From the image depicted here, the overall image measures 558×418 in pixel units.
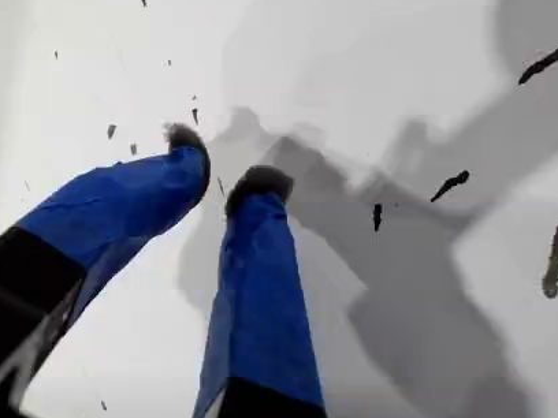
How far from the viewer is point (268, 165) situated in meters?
0.15

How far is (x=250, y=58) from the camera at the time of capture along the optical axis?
148 millimetres

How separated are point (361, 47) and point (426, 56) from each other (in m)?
0.01

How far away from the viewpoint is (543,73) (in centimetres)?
13.1

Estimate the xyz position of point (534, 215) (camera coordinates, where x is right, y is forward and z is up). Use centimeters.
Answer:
(5.1, 13.8, -0.1)

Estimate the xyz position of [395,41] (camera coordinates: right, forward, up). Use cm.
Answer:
(2.3, 13.8, 3.3)

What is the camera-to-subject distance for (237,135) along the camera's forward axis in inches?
6.07

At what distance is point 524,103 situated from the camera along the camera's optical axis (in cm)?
13.4

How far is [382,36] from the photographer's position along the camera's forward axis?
0.14 meters

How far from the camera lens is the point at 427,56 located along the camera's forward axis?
13.7cm

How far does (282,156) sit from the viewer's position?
0.15 meters

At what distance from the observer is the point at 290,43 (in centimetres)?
14.5

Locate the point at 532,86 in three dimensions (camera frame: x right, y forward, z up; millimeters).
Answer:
(47, 132, 23)
